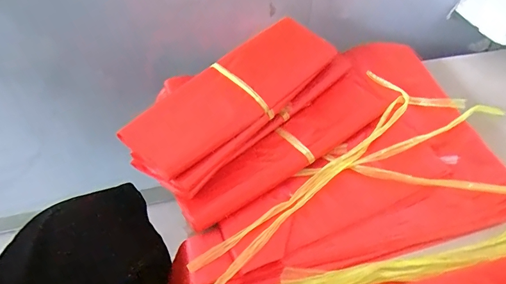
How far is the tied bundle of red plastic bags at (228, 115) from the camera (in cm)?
56.5
